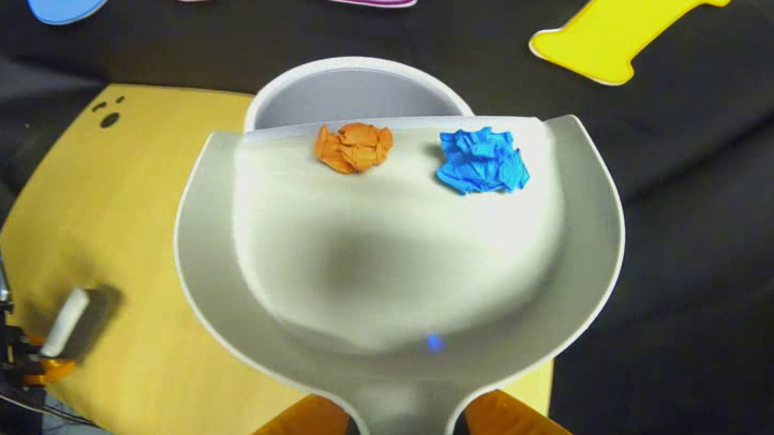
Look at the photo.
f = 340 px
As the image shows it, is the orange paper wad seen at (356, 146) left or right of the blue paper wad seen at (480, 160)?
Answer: left
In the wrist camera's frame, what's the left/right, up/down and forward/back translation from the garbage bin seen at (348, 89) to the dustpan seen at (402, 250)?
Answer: 6.6 cm to the right, 20.2 cm down and 21.2 cm back
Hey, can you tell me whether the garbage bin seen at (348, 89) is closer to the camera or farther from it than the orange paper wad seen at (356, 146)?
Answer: farther
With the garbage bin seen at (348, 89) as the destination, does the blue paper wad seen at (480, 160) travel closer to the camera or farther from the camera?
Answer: farther
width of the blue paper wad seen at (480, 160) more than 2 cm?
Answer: yes
